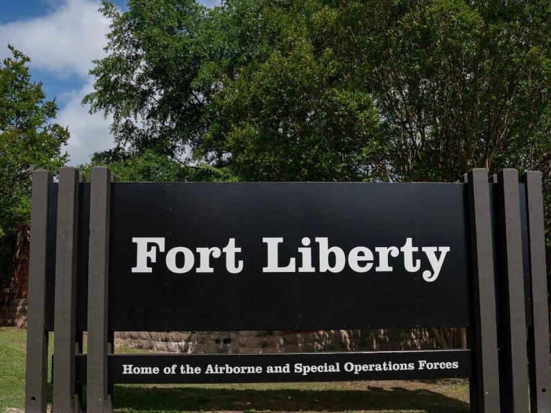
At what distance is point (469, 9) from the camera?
1123 centimetres

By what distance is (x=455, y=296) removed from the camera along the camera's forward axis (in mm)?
7815

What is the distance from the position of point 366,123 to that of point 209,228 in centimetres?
583

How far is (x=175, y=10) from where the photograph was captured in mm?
24564

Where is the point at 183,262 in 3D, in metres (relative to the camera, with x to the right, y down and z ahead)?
(-1.18, 0.71, 7.71)

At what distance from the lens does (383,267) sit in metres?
7.83

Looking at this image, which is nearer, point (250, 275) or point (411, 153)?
point (250, 275)

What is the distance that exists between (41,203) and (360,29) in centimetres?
827

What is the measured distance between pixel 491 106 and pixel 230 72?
12.4 metres

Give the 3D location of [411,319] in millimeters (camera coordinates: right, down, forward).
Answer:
(1768, 1474, 7797)

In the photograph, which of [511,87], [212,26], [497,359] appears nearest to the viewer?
[497,359]

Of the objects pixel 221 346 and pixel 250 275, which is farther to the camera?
pixel 221 346

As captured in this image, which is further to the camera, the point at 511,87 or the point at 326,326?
the point at 511,87

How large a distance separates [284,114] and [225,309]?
7.21 meters

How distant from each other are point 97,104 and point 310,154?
14.9m

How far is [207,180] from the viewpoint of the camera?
20735 mm

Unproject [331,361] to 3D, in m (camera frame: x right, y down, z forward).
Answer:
(0.70, 1.96, 7.54)

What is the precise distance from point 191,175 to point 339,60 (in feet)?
30.0

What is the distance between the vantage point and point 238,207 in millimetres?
7818

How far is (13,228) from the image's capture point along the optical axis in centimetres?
1920

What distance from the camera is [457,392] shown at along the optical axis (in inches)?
399

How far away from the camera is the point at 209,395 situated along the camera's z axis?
952 centimetres

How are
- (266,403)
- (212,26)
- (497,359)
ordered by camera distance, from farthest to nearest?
(212,26) → (266,403) → (497,359)
